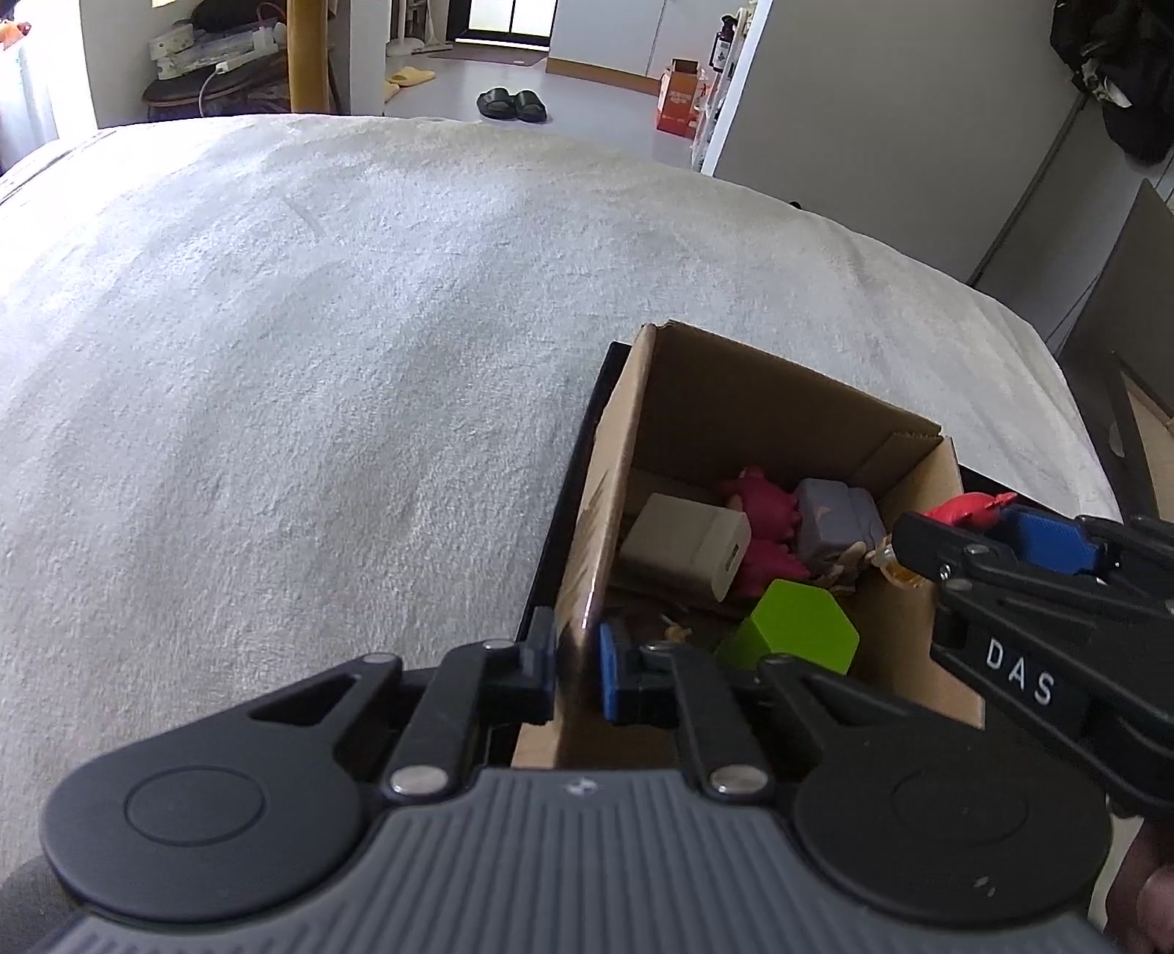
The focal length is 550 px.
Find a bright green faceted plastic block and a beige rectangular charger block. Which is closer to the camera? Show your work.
Bright green faceted plastic block: pixel (797, 632), depth ≈ 18.7 cm
Beige rectangular charger block: pixel (687, 547), depth ≈ 21.5 cm
Depths: 18.7 < 21.5
Answer: bright green faceted plastic block
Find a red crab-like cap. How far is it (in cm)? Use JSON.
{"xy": [969, 507], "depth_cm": 14.2}
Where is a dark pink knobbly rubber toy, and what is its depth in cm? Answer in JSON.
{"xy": [764, 514], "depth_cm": 23.0}
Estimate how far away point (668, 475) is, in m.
0.27
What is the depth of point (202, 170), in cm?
43.1
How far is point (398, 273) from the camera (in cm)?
35.3
